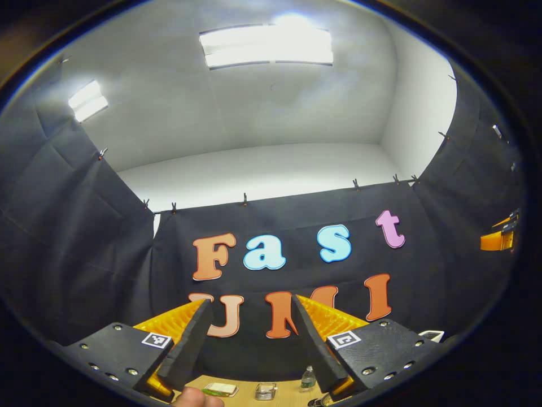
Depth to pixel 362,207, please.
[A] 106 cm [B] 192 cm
A
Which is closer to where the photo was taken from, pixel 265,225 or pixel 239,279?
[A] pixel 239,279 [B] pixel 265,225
A
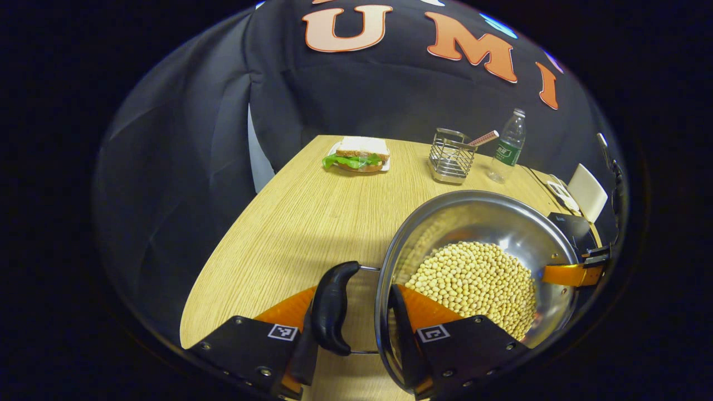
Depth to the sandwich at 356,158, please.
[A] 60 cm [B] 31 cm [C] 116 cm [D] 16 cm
B
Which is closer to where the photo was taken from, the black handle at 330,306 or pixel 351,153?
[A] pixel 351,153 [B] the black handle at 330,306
B
